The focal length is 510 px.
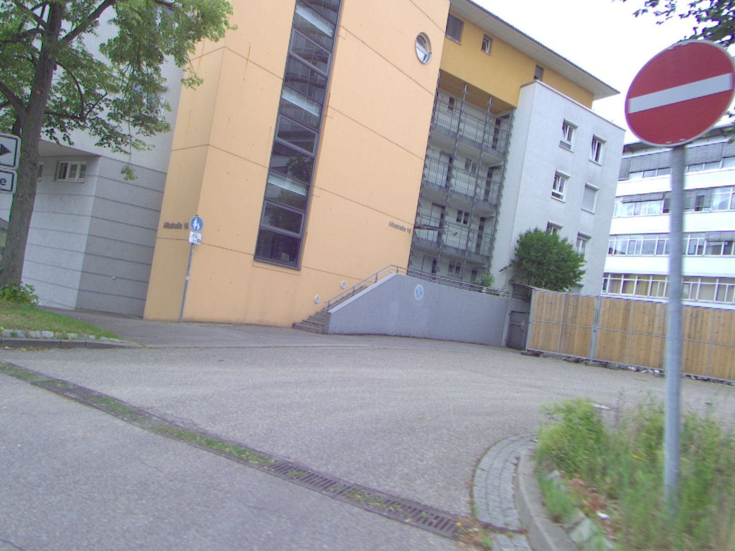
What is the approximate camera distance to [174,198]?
1507cm

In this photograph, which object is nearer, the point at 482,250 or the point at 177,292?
the point at 177,292

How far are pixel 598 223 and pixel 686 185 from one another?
96.7 feet

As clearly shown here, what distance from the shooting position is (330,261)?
18.2 meters

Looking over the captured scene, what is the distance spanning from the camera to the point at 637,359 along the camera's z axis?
16.0 m

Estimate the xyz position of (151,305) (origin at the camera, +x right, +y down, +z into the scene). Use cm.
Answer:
(-666, 88, 1514)

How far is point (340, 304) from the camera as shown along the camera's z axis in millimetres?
18335

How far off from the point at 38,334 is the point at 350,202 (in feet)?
41.1

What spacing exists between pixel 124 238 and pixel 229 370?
10.8 metres

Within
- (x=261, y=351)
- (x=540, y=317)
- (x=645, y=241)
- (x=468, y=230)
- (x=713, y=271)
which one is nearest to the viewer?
(x=261, y=351)

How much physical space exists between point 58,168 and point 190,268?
7.52 meters

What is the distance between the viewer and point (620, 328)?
1633 cm

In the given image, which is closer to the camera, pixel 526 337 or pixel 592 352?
pixel 592 352

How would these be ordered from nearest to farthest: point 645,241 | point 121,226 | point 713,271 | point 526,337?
point 121,226
point 526,337
point 713,271
point 645,241

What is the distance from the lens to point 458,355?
47.0 ft

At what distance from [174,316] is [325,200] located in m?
6.54

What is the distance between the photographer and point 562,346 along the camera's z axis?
17.0 meters

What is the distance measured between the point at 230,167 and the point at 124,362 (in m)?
8.69

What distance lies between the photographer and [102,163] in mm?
15944

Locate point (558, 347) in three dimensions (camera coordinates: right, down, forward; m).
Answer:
(6.30, 2.30, 17.08)

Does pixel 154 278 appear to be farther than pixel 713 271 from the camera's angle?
No

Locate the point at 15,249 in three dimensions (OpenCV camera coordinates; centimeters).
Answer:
(-711, -51, 979)

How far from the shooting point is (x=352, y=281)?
19.2 meters
